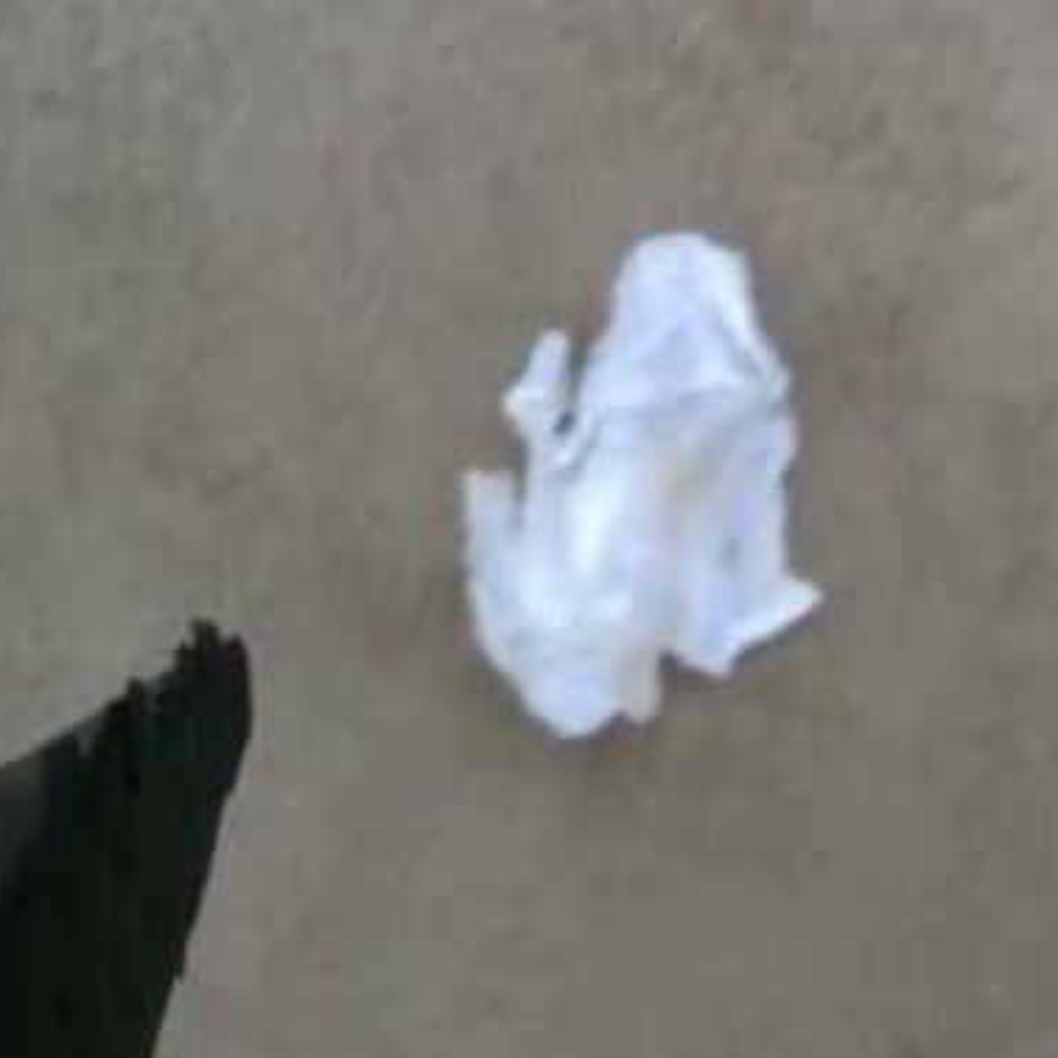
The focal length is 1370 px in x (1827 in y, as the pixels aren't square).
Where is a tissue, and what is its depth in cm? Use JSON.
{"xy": [645, 485], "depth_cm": 35.5}
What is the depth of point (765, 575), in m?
0.383
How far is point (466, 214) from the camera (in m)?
0.404
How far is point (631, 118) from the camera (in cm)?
41.9
